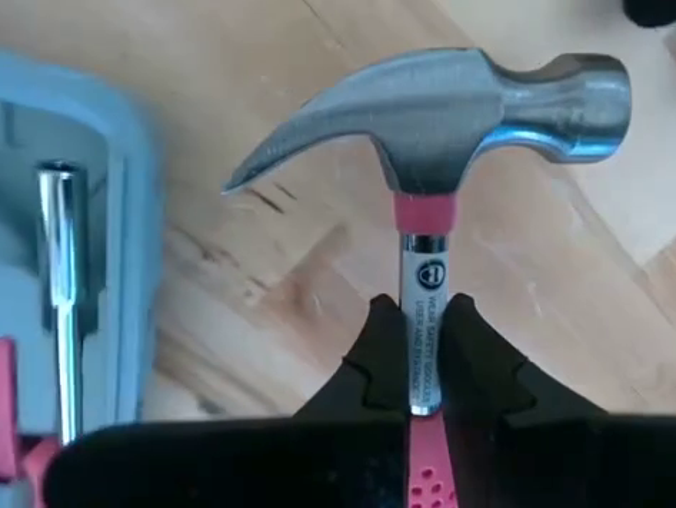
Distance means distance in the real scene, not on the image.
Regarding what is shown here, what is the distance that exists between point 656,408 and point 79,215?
19.3cm

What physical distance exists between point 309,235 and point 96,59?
2.61 inches

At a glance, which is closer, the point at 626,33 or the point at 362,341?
the point at 362,341

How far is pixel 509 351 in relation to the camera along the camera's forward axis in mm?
78

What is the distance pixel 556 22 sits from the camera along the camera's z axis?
4.38 inches

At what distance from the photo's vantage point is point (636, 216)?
0.430 feet

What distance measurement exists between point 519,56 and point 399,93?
0.051m

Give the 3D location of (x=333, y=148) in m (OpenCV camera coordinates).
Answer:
(-0.001, -0.028, 0.123)

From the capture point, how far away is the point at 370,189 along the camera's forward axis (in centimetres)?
12.7

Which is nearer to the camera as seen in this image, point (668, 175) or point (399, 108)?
point (399, 108)

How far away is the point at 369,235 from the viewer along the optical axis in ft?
0.434

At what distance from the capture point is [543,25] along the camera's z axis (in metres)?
0.112

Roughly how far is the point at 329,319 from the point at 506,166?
0.069m

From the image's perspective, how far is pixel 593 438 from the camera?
0.125 ft

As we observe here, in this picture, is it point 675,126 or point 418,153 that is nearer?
point 418,153

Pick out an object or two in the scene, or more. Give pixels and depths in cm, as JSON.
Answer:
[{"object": "pink-handled hammer", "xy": [445, 102], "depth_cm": 8.4}]

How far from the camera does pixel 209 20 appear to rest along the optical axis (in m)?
0.112

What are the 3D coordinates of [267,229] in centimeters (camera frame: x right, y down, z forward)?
(-1.9, -0.7, 13.2)
